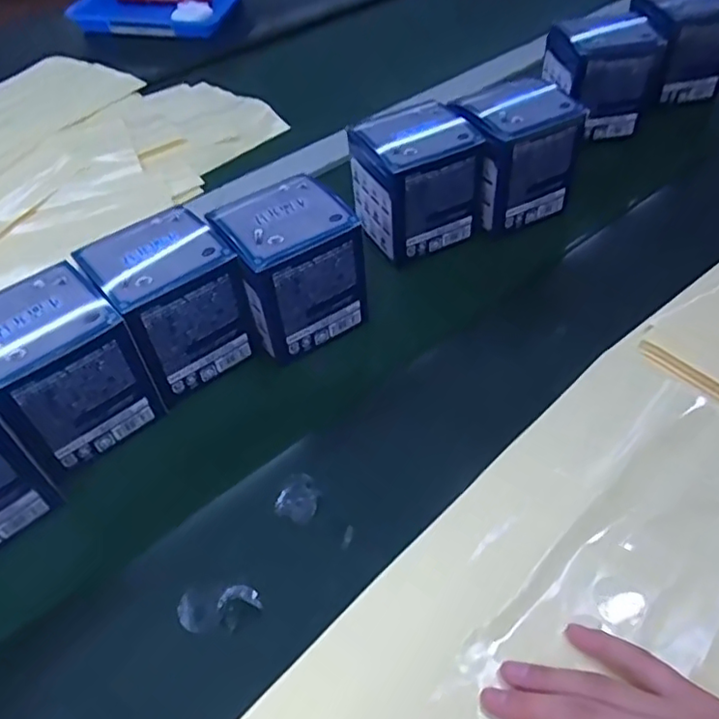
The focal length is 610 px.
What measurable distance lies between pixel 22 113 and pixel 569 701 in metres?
0.758

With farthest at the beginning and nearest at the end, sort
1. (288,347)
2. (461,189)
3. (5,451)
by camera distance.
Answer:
(461,189) > (288,347) > (5,451)

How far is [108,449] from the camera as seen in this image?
15.66 inches

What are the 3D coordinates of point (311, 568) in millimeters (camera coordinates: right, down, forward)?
(-26, 115, 332)

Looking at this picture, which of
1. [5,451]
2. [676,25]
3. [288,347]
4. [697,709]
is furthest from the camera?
[676,25]

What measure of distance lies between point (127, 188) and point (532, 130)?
0.371 meters

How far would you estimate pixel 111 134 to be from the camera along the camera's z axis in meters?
0.650

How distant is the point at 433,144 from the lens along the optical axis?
0.452m

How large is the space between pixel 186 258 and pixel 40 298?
8.9 centimetres

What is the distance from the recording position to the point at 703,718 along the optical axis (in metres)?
0.253

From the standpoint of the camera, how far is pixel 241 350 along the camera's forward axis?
438 mm

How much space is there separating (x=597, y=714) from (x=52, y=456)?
1.060 feet

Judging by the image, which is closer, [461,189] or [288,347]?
[288,347]

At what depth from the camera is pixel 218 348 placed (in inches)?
16.62

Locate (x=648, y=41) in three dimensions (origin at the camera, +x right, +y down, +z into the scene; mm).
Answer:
(261, -287, 546)

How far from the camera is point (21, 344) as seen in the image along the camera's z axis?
0.339m

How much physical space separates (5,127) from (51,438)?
476mm

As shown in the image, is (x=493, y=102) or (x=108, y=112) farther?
(x=108, y=112)

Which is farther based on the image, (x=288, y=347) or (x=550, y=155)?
(x=550, y=155)

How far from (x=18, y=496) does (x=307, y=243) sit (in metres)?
0.226

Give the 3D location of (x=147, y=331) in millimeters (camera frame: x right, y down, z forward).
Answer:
(-131, -17, 374)

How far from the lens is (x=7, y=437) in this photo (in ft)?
1.063

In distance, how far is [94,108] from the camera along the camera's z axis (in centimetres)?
68.8
